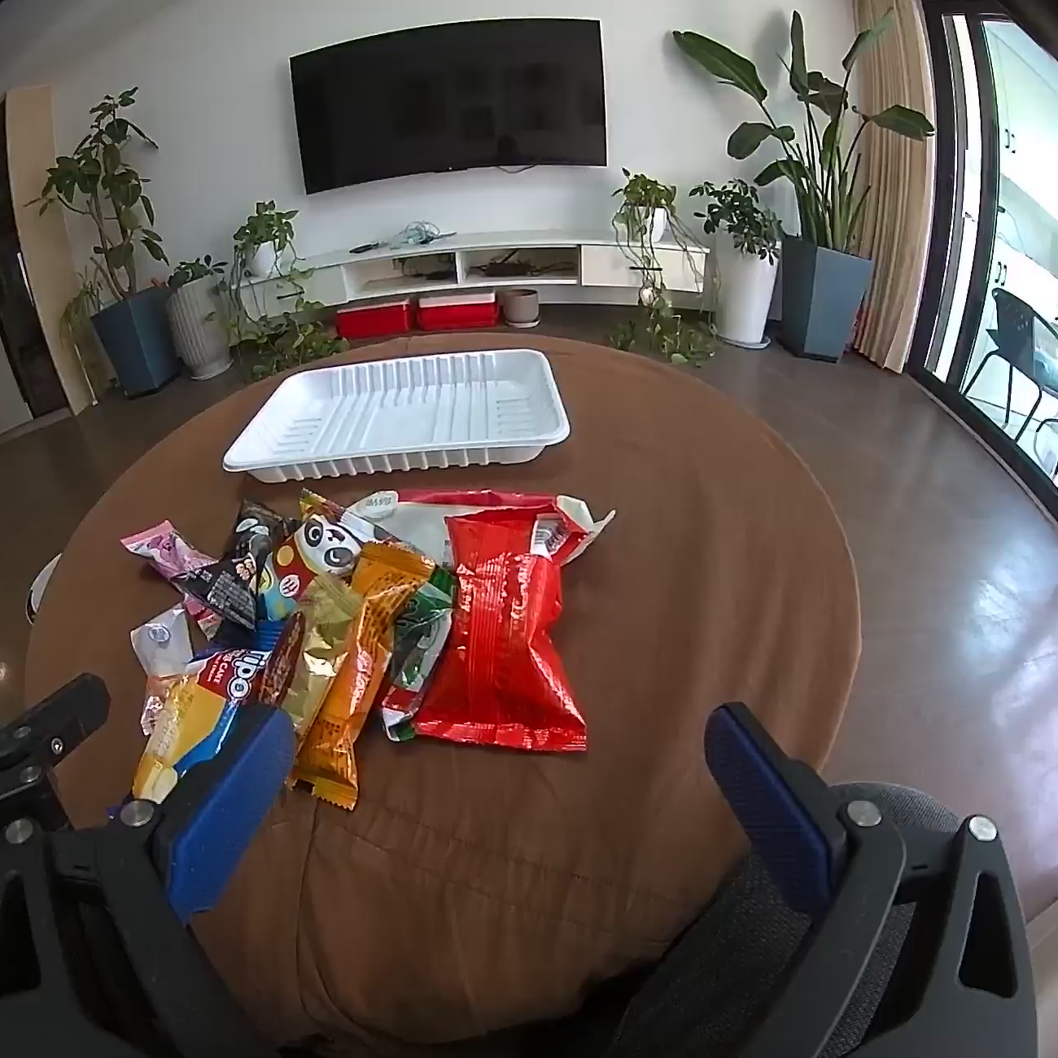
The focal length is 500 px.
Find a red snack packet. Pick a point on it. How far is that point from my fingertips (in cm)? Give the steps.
Where the fingertips would meet: at (502, 700), depth ≈ 12.9 cm
Red snack packet: at (498, 688), depth ≈ 20.0 cm
Ahead = object depth - fingertip depth = 20.0 - 12.9 = 7.1 cm
Right of the fingertips ≈ -0.1 cm
Down from the fingertips ≈ 1.5 cm
Distance = √(ahead² + right² + down²) = √(7.1² + (-0.1)² + 1.5²) = 7.3 cm
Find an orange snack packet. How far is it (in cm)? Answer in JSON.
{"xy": [385, 578], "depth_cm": 21.6}
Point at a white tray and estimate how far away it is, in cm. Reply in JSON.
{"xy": [448, 409], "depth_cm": 46.2}
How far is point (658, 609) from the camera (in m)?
0.27
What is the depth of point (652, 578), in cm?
28.9
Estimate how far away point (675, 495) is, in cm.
35.1
